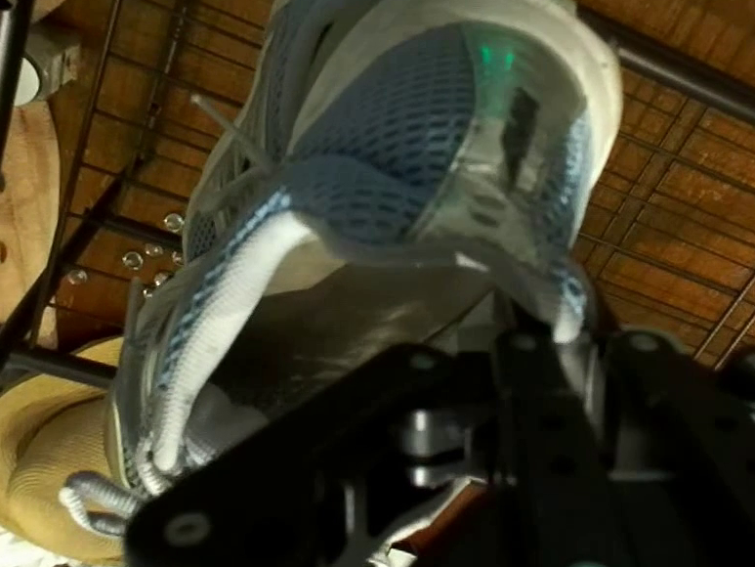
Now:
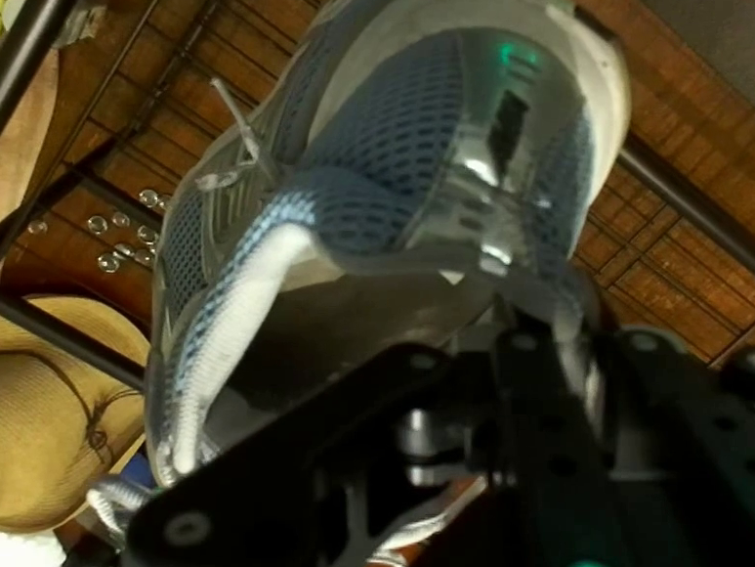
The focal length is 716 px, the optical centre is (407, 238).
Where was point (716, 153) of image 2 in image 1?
[731, 28]
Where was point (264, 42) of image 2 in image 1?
[241, 41]
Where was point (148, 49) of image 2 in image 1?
[132, 75]
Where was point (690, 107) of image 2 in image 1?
out of view
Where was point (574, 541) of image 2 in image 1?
on the gripper
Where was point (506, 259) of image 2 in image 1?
moved
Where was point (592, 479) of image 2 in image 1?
on the gripper
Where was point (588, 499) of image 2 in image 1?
on the gripper
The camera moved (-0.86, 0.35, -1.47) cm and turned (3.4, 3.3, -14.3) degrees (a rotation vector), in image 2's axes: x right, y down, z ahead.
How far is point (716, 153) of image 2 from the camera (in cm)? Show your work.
Match in image 1: (731, 28)
Lens distortion: small
Without the rotation = (731, 28) rotated by (-3.4, -3.3, 14.3) degrees = (714, 155)
Disparity in x = 714 − 716 = -2 px, too small to triangulate
Estimated depth ≈ 71.3 cm
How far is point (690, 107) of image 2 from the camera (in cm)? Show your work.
Match in image 1: out of view, so can't triangulate
Estimated depth ≈ 69.3 cm
